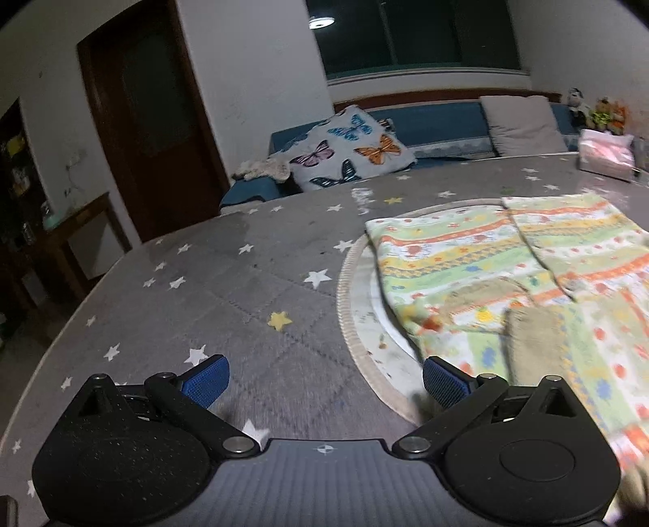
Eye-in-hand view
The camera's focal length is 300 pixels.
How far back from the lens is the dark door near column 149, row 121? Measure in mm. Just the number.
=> 1683
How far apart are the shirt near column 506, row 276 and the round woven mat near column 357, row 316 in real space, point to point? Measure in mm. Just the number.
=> 130
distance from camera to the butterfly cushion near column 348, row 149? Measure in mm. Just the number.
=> 1385
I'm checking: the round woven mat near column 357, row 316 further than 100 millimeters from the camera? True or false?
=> true
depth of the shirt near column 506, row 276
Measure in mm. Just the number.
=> 220
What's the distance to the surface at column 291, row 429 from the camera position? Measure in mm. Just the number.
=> 159
